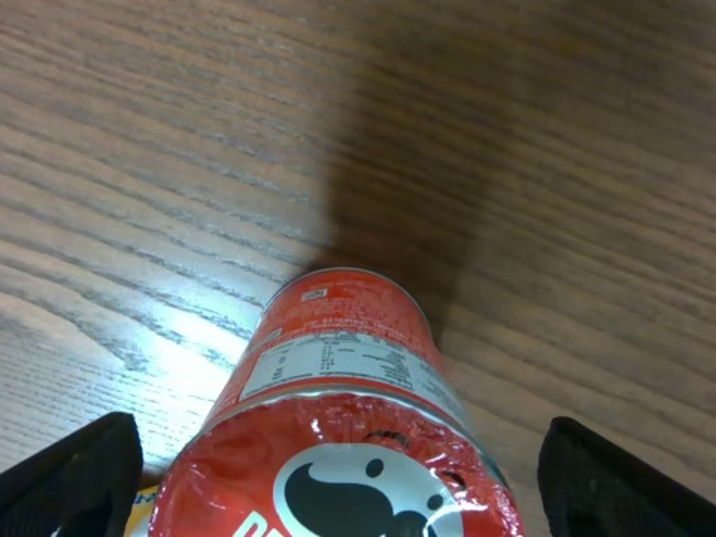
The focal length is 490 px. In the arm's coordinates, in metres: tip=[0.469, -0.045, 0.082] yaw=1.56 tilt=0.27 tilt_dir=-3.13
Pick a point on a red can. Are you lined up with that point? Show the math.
Red can: at (334, 454)
Where the gripper would land: (331, 440)
Error right in the picture: about 0.001 m
Error up in the picture: about 0.006 m (measured in the arm's xy plane; from this camera angle, the point appears below the landing spot)
Picture right, in the arm's axes = (cos(yaw), sin(yaw)) = (cos(1.56), sin(1.56)) = (0.011, 1.000)
Picture up, in the arm's axes = (-sin(yaw), cos(yaw)) = (-1.000, 0.011)
Move = error right * picture right + error up * picture up = 0.001 * (0.011, 1.000) + 0.006 * (-1.000, 0.011) = (-0.006, 0.001) m
New position = tip + move = (0.469, -0.045) + (-0.006, 0.001) = (0.463, -0.044) m
Length of the move = sqrt((-0.006)^2 + 0.001^2) = 0.006 m
Lined up (within 0.02 m)? 0.006 < 0.02, so yes
